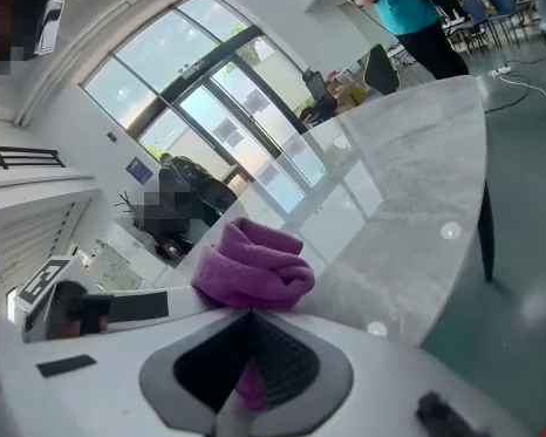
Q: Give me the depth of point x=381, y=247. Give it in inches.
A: 6.1 inches
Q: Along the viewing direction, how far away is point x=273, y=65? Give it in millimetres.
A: 3191 millimetres
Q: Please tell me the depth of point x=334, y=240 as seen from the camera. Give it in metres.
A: 0.206 metres
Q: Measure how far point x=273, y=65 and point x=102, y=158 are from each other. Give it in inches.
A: 156.1 inches
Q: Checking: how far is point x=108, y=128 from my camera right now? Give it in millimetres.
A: 2228 millimetres
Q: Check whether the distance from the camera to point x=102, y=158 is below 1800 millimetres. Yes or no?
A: no
